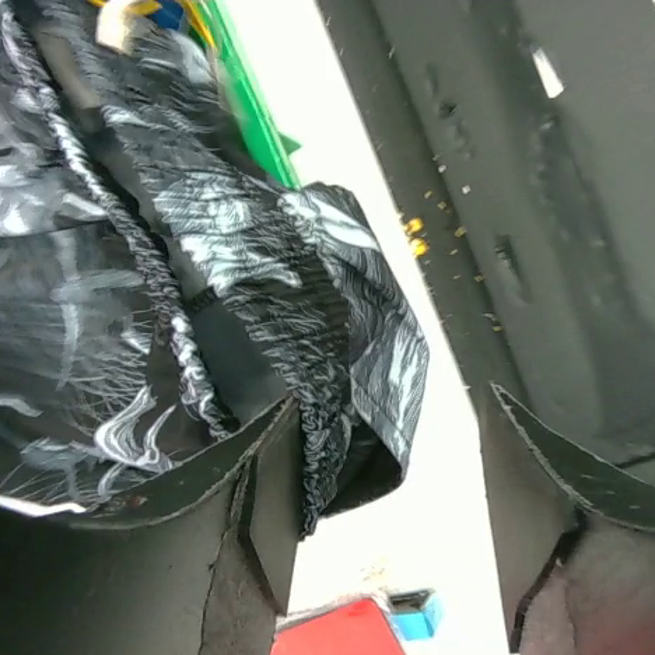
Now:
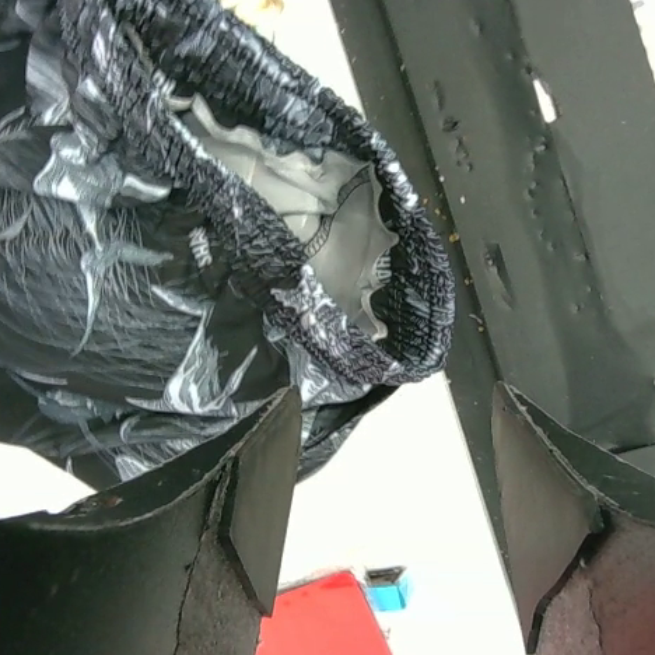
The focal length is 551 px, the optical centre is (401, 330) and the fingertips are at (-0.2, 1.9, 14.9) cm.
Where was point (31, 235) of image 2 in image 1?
[5, 269]
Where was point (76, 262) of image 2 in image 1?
[51, 291]
